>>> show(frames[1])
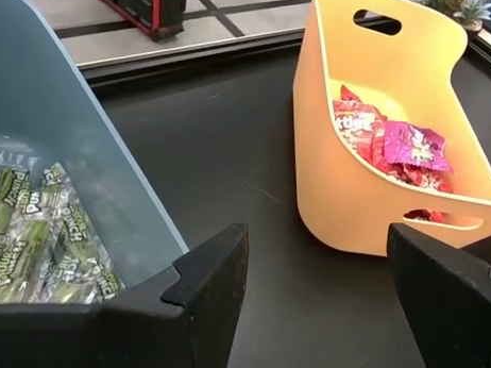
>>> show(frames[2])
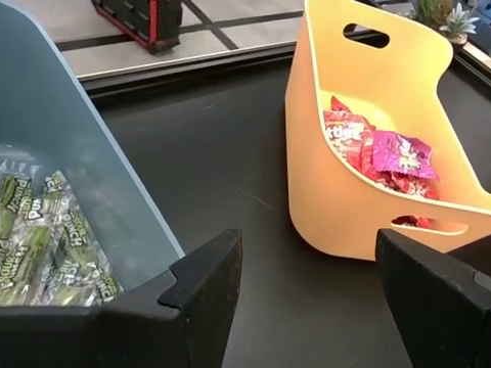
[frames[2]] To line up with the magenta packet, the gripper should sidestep right.
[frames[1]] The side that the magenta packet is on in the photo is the right.
